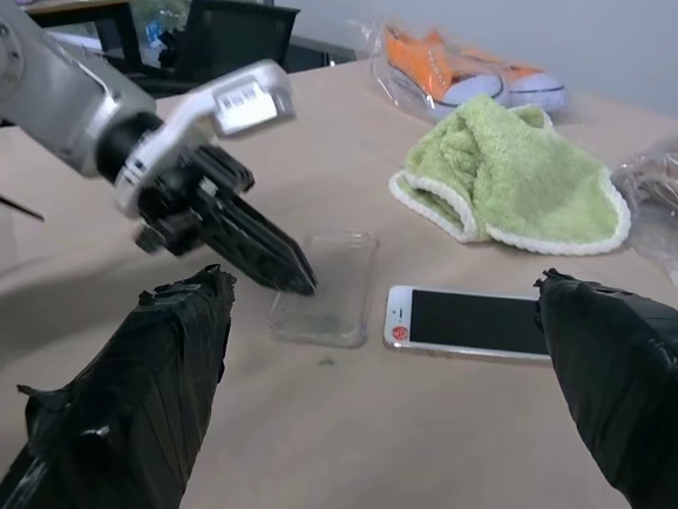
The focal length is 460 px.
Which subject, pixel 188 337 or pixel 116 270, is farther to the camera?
pixel 116 270

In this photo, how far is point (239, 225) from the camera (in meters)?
0.262

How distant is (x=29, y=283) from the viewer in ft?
1.091

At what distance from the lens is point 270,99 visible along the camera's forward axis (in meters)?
0.241

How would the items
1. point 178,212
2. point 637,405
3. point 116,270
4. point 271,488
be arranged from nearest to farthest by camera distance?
point 637,405, point 271,488, point 178,212, point 116,270

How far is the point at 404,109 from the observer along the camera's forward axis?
57.4 cm

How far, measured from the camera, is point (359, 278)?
1.063ft

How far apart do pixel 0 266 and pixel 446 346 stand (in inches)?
13.24

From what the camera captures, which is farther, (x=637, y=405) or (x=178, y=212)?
(x=178, y=212)

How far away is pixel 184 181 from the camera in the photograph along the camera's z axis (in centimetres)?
25.0

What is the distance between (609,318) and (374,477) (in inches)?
6.39

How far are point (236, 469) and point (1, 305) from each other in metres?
0.220

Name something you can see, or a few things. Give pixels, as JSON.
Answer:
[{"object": "clear plastic phone case", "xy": [332, 282]}]

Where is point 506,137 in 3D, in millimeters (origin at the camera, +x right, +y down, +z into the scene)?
(136, -95, 373)

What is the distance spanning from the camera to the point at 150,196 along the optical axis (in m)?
0.251

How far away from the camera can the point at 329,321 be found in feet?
0.950

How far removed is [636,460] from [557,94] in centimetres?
57.2

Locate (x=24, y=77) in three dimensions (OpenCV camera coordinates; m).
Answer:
(-0.159, -0.089, 0.229)
